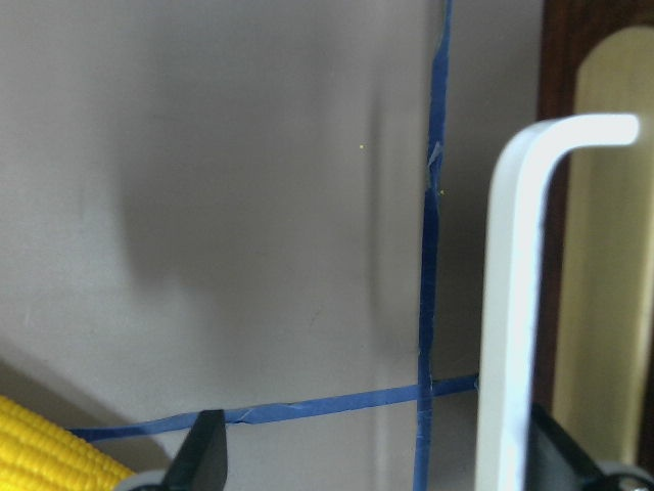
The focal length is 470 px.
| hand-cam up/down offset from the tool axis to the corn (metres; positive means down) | 0.04 |
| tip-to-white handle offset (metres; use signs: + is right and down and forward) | 0.04, -0.08, -0.04 |
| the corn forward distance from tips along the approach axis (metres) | 0.03 |
